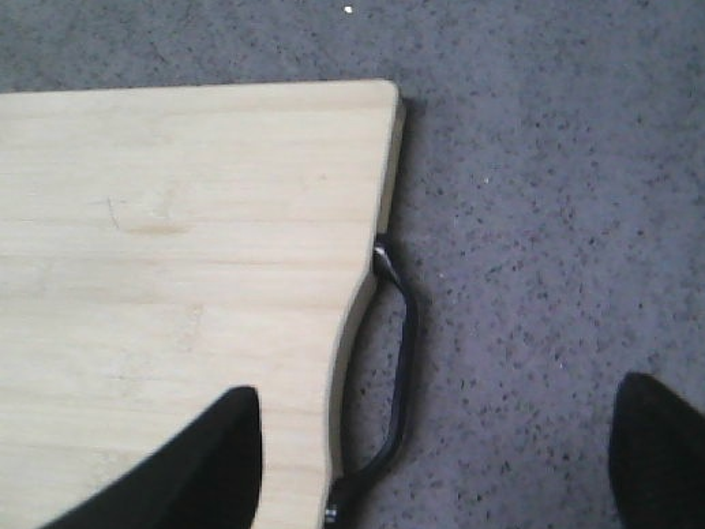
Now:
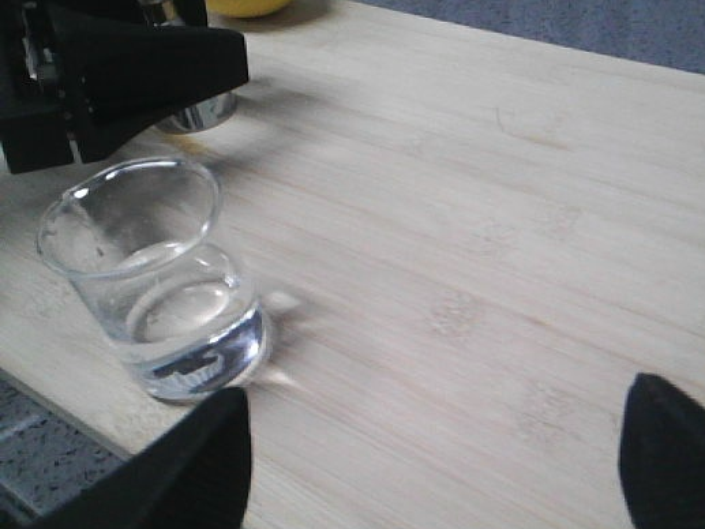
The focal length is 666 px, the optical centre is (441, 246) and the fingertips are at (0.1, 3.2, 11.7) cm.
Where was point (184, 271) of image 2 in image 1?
out of view
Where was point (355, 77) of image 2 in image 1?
out of view
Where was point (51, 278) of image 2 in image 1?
out of view
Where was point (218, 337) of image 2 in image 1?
out of view
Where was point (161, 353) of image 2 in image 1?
out of view
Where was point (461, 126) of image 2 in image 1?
[77, 237]
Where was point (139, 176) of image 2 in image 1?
out of view
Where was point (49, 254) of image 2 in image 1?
out of view
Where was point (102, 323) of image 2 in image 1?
out of view
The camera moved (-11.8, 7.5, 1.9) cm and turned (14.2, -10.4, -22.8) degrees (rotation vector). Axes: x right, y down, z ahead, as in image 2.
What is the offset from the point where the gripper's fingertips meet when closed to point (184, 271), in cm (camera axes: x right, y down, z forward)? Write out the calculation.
Match in image 1: out of view, so can't triangulate
Depth by eye ~ 19.0 cm
Right of the camera = (x - centre x) * depth / focal length = (184 - 441) * 19.0 / 666 = -7.3 cm
Down from the camera = (y - centre y) * depth / focal length = (271 - 246) * 19.0 / 666 = 0.7 cm
From the fingertips = (right, down, depth) - fingertips = (-7.3, 0.7, 19.0) - (0.1, 3.2, 11.7) = (-7.4, -2.5, 7.3) cm
Would closing now pinch that exact spot? no
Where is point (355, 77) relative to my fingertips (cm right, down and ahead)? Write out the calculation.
Match in image 1: out of view, so can't triangulate
Depth by eye ~ 34.2 cm
Right of the camera = (x - centre x) * depth / focal length = (355 - 441) * 34.2 / 666 = -4.4 cm
Down from the camera = (y - centre y) * depth / focal length = (77 - 246) * 34.2 / 666 = -8.7 cm
From the fingertips = (right, down, depth) - fingertips = (-4.4, -8.7, 34.2) - (0.1, 3.2, 11.7) = (-4.5, -11.9, 22.5) cm
Would closing now pinch that exact spot? no
